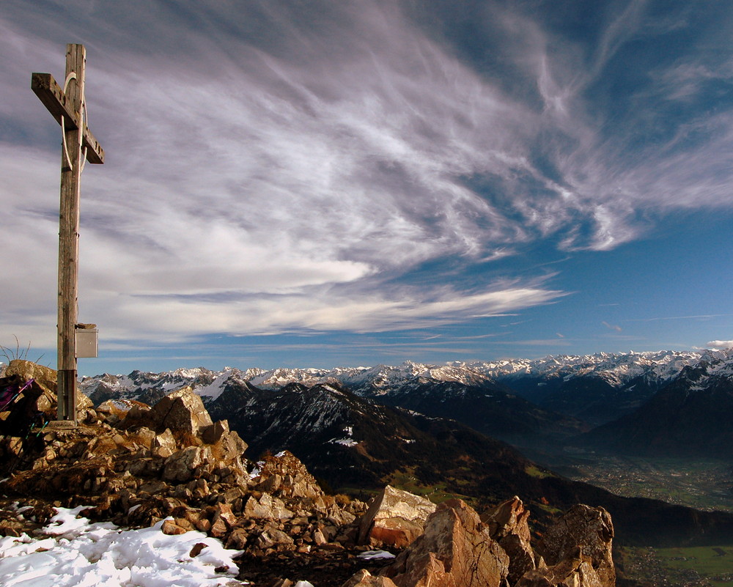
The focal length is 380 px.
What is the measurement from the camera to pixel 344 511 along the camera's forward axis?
47.1 ft

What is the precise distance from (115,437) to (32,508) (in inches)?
240

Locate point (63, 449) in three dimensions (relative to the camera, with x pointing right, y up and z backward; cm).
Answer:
(-1158, -597, -1455)

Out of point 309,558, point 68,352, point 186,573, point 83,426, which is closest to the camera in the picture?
point 186,573

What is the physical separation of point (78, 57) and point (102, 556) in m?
16.5

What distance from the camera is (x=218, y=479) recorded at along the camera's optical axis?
1363 cm

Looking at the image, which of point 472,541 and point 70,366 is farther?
point 70,366

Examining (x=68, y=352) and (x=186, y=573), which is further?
(x=68, y=352)

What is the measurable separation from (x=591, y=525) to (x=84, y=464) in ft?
55.7

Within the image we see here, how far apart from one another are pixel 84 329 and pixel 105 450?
17.3 ft

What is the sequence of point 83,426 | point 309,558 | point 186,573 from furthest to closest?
point 83,426, point 309,558, point 186,573

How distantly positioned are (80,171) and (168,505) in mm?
12095

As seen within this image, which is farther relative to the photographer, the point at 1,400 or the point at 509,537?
the point at 1,400

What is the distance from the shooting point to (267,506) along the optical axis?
39.1ft

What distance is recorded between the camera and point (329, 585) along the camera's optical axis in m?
7.90

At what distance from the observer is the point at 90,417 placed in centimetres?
1922

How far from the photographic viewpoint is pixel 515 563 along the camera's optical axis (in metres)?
9.80

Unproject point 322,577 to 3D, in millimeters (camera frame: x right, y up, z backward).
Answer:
(-965, -6275, -8422)

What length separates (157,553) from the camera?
8562 mm

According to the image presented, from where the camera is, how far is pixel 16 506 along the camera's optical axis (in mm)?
10820

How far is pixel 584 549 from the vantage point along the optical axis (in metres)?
11.6

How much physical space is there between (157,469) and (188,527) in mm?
4920

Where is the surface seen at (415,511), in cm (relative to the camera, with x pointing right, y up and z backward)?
(175, -768, -1344)
